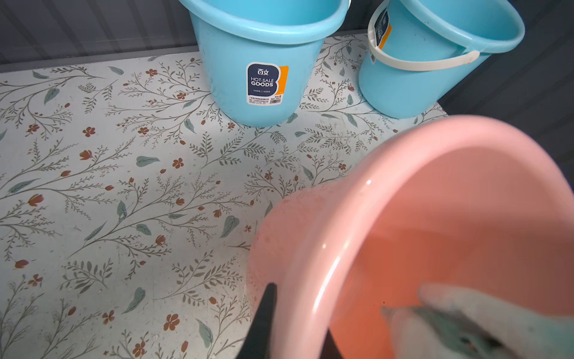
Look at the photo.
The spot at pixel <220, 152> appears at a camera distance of 13 in.
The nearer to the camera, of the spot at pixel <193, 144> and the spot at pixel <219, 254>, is the spot at pixel <219, 254>.
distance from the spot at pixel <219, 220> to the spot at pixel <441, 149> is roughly 11 in
